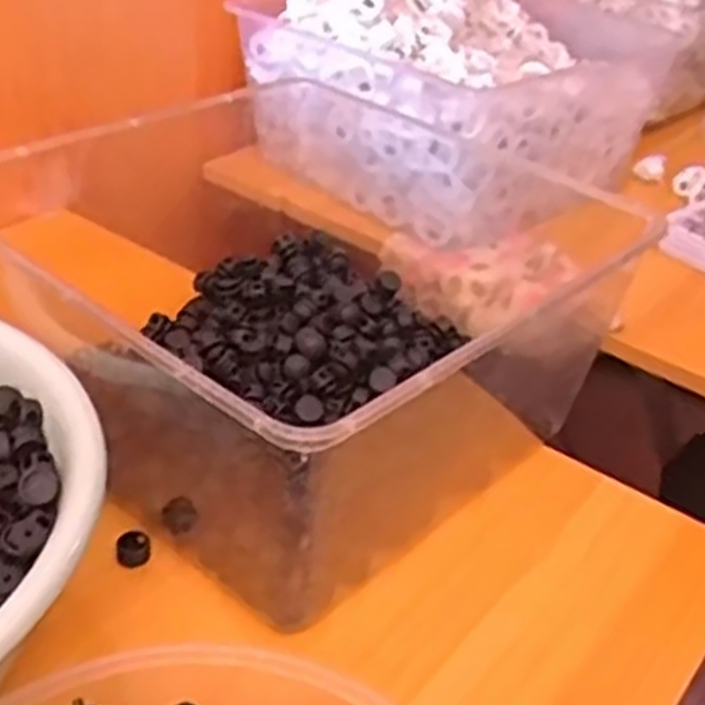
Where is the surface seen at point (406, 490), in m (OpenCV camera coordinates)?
(0.030, 0.077, 0.531)

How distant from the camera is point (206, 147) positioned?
888 mm

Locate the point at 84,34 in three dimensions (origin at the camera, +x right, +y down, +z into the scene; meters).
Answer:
(-0.217, -0.258, 0.778)

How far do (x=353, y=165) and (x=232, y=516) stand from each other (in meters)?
0.393

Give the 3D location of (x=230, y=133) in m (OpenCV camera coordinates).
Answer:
(-0.112, -0.201, 0.877)

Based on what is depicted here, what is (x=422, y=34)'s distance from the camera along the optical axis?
75.2 cm

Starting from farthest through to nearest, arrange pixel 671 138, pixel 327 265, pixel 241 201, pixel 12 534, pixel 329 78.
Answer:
pixel 671 138
pixel 241 201
pixel 329 78
pixel 327 265
pixel 12 534

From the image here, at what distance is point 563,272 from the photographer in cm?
70.1

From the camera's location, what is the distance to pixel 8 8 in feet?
2.372

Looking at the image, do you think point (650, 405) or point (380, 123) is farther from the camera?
point (650, 405)

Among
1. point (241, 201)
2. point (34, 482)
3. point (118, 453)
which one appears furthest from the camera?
point (241, 201)

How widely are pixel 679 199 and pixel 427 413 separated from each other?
0.450 metres

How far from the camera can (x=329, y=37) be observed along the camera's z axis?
29.97 inches

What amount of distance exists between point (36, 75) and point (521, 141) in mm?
387

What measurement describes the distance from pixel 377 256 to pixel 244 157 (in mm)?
182

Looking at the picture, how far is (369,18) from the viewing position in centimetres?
75.8

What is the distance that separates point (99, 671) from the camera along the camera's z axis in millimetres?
384

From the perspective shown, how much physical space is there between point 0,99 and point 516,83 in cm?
40.2

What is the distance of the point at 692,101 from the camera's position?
3.582 feet

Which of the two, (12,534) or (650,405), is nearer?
(12,534)

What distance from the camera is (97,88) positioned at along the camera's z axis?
0.807 metres

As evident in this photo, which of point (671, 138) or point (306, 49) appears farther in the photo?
point (671, 138)

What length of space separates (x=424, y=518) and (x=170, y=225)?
0.519 metres
